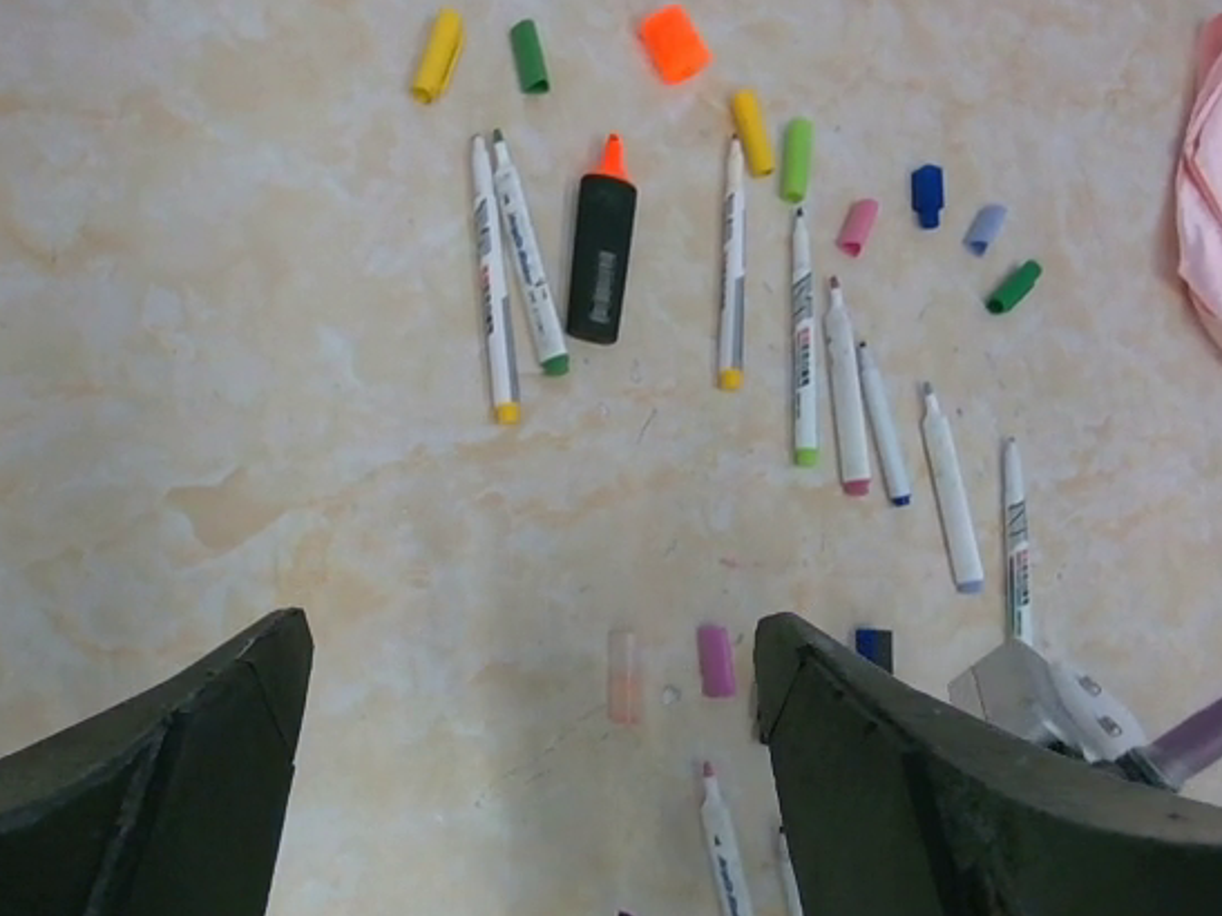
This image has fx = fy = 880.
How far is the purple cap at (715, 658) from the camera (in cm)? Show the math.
Physical size ≈ 3.0 cm
Edge pixels: (712, 627), (720, 696)
Size in pixels = √((720 − 712)² + (696 − 627)²) = 69 px
Depth = focal length × physical size ÷ size in pixels = 880 × 3.0 ÷ 69 = 38.3 cm
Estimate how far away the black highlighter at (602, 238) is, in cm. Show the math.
Physical size ≈ 2.5 cm
Edge pixels: (576, 236), (631, 241)
Size in pixels = √((631 − 576)² + (241 − 236)²) = 55 px
Depth = focal length × physical size ÷ size in pixels = 880 × 2.5 ÷ 55 = 40.0 cm
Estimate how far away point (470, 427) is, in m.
0.366
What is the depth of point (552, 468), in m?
0.378
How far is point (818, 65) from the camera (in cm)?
46.7
